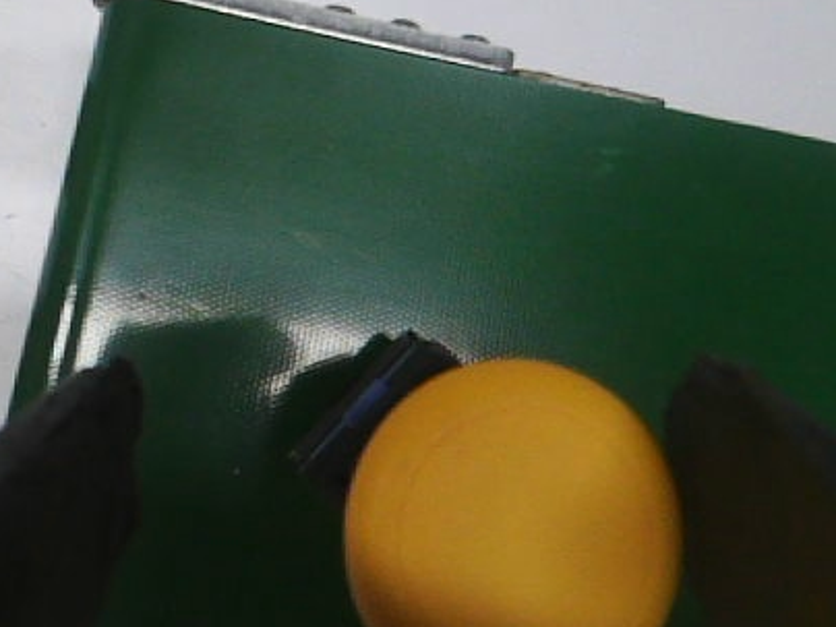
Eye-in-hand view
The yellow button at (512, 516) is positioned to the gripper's right.
